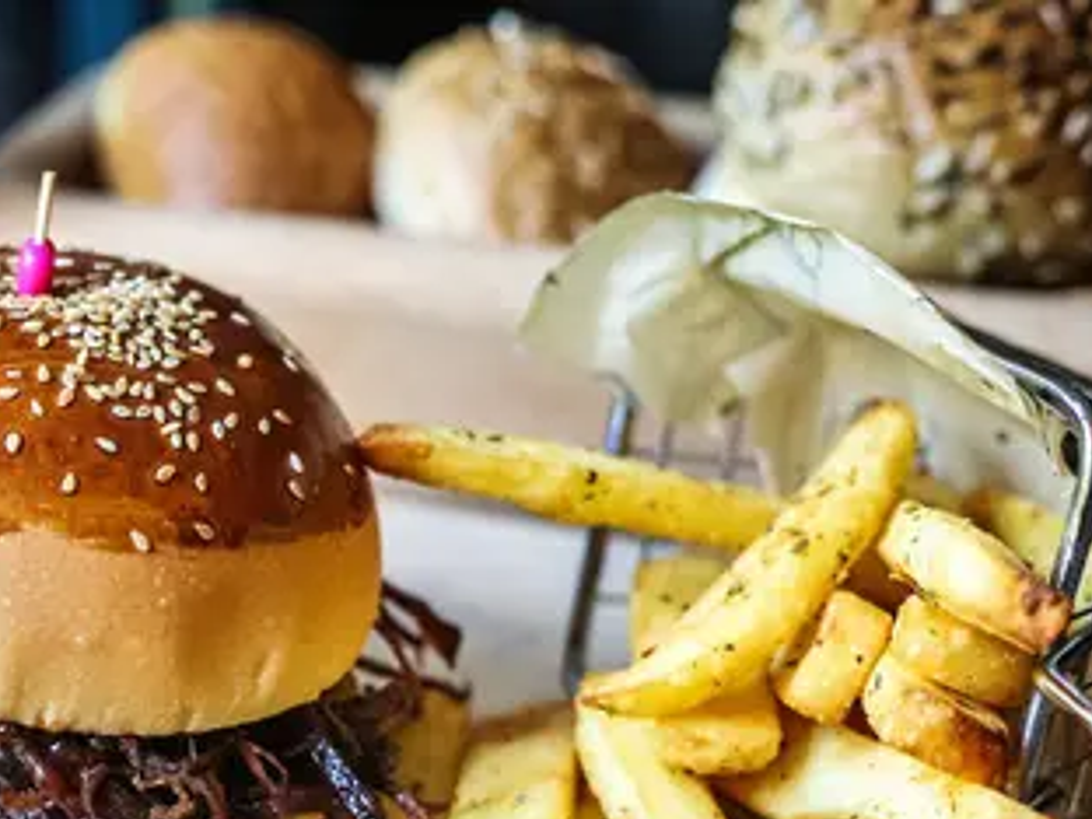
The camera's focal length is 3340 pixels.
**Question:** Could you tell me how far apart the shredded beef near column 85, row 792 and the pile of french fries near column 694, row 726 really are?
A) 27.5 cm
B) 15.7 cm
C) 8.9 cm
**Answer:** C

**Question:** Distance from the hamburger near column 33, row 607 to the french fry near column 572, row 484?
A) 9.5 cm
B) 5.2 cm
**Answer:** A

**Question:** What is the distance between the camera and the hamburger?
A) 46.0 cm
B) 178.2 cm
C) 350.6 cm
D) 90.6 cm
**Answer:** A

